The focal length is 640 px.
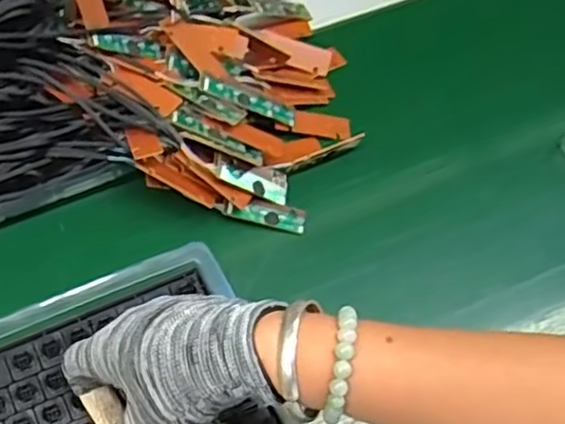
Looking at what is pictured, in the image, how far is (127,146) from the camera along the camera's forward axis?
442mm

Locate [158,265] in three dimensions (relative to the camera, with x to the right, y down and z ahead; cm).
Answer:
(-8.4, 3.6, 42.3)

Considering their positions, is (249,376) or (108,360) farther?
(108,360)

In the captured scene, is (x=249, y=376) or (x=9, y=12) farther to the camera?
(x=9, y=12)

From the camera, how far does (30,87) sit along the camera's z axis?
17.33 inches

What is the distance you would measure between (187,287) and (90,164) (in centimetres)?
11.4

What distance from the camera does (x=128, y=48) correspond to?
471 mm

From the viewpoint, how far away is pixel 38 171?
1.424ft

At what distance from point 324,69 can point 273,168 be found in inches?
4.37

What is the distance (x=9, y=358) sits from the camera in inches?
14.63

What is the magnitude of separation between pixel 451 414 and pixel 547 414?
0.114 feet

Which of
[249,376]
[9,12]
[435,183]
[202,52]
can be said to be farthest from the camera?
[435,183]

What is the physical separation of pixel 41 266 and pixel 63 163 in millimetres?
236

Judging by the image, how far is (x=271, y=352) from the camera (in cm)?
28.5

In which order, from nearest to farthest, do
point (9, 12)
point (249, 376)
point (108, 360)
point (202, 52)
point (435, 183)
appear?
point (249, 376) → point (108, 360) → point (9, 12) → point (202, 52) → point (435, 183)

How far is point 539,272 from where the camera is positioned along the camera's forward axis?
1.599 ft

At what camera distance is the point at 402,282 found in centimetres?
46.9

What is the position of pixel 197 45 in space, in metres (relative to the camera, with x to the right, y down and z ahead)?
(-0.065, -0.121, 0.491)

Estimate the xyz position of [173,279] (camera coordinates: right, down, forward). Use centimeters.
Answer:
(-7.3, 4.5, 42.1)

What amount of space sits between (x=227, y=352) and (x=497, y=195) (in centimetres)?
30.5

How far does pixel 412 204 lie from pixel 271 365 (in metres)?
0.284

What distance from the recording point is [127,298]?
40.9 centimetres
